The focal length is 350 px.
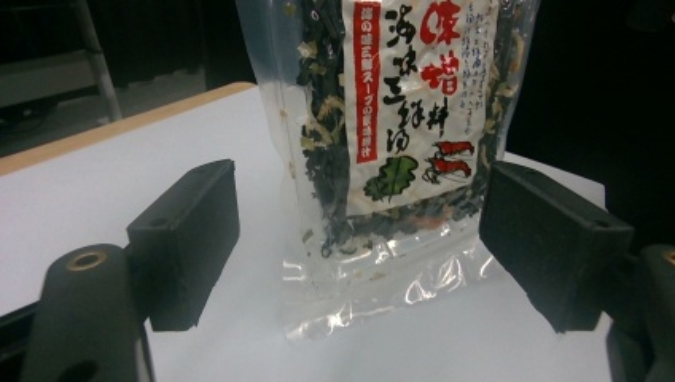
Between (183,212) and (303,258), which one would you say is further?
(303,258)

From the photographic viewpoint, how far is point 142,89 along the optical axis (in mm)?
2152

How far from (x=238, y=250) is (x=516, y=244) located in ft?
0.759

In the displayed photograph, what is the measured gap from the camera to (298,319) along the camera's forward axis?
228mm

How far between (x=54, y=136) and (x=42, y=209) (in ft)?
5.793

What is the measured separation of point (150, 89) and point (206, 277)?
2468 millimetres

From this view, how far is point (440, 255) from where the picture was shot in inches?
10.84

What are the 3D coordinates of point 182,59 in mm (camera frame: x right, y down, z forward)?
(-1062, -902, 2351)

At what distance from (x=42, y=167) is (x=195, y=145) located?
0.144 metres

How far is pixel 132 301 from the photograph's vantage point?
2.24 inches

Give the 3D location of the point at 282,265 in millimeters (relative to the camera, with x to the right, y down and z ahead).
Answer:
(-43, 57, 269)

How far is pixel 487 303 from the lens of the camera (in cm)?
25.5

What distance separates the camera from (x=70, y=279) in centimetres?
6.0

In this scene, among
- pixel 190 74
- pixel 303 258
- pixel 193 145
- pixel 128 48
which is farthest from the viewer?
pixel 190 74

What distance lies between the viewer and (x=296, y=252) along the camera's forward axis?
0.281 meters

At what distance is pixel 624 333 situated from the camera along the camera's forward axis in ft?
0.203

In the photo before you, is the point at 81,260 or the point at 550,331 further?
the point at 550,331
